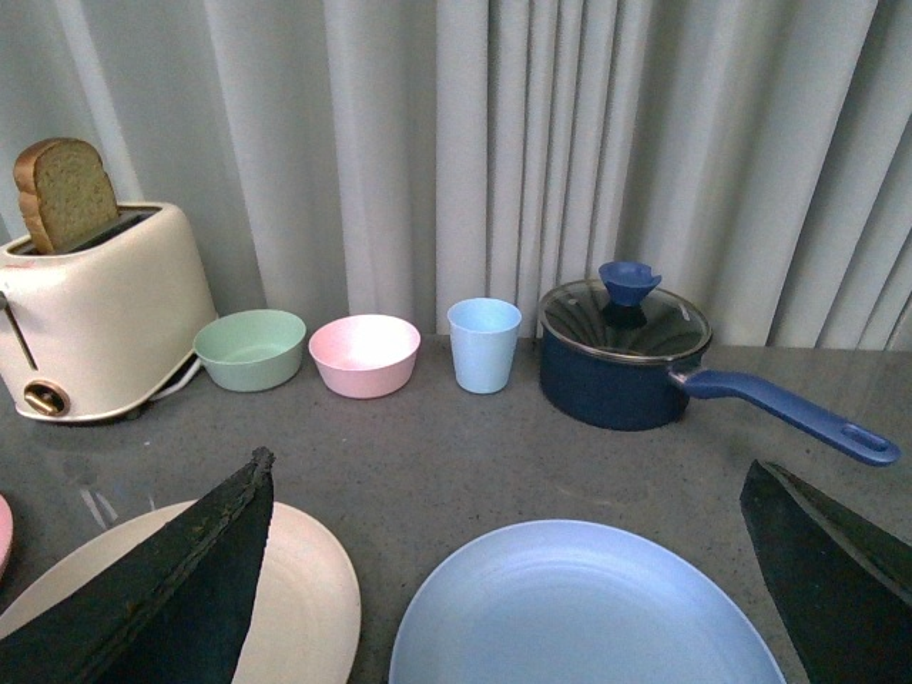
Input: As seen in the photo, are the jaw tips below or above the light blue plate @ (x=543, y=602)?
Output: above
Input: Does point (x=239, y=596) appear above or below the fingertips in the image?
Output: below
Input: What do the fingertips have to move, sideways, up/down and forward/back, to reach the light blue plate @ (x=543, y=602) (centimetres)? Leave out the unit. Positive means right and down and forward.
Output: [5.0, 26.9, 16.9]
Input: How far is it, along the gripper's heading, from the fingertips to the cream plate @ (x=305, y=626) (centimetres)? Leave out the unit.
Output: 14.5
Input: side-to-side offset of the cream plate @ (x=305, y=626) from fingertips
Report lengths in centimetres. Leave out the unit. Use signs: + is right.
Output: -10.4
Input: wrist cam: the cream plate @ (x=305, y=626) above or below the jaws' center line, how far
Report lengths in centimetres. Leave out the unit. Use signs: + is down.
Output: 26.1
